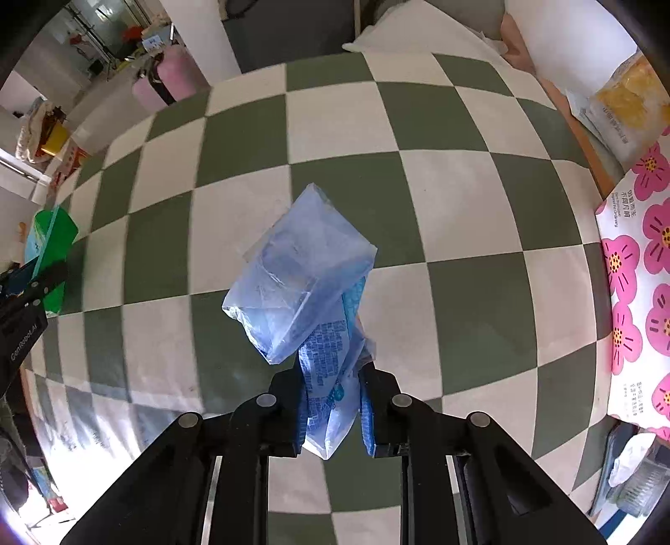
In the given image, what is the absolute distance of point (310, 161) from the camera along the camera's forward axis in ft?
0.496

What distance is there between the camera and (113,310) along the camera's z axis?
5.86 inches

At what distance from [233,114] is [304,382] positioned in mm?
202

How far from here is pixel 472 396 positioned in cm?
12.3

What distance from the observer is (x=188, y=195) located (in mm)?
156

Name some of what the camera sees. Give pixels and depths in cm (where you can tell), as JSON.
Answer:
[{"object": "yellow snack bag", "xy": [624, 101]}, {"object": "crumpled pale blue plastic wrapper", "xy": [302, 277]}, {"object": "cloth", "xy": [440, 189], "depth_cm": 14.2}, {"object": "pink-flowered white box", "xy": [641, 302]}]

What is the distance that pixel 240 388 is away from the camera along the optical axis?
13.4 cm

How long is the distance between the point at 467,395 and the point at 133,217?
10.63 inches

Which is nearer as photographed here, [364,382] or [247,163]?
[364,382]

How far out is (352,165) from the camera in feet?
0.487

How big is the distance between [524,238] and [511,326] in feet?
0.193

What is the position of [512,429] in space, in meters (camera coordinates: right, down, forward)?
(0.115, 0.092, 0.117)

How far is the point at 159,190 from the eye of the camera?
15.9 cm

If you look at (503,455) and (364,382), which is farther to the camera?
(364,382)

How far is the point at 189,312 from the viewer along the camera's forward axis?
14.3cm

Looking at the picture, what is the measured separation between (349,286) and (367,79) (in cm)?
18.3

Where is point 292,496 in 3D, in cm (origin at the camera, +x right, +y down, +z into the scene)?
(-2.6, 13.4, 12.2)
